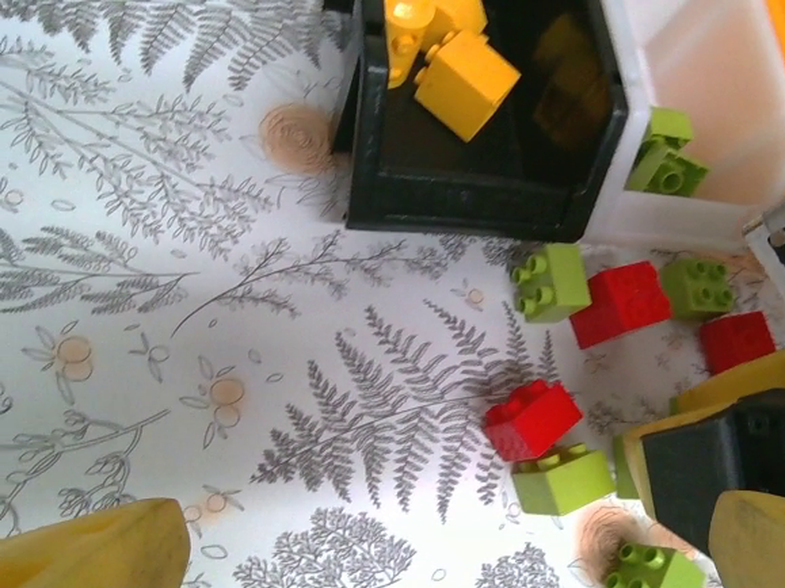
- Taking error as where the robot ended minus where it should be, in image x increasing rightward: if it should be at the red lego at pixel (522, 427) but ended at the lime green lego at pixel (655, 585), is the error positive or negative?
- Positive.
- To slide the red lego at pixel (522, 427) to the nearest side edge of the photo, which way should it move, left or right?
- Right.
